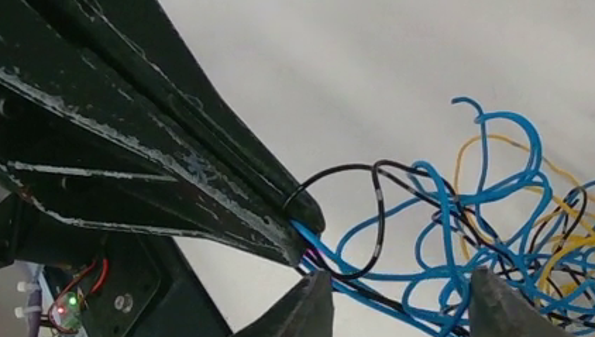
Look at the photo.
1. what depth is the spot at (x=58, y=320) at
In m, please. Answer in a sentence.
In this image, the depth of the spot at (x=58, y=320) is roughly 0.483 meters.
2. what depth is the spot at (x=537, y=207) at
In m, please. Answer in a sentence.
In this image, the depth of the spot at (x=537, y=207) is roughly 0.271 meters.
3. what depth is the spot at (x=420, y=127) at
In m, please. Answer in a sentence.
In this image, the depth of the spot at (x=420, y=127) is roughly 0.335 meters.
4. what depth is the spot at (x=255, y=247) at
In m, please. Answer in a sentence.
In this image, the depth of the spot at (x=255, y=247) is roughly 0.164 meters.
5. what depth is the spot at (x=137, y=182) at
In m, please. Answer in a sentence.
In this image, the depth of the spot at (x=137, y=182) is roughly 0.173 meters.
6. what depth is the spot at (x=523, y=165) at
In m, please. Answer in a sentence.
In this image, the depth of the spot at (x=523, y=165) is roughly 0.286 meters.
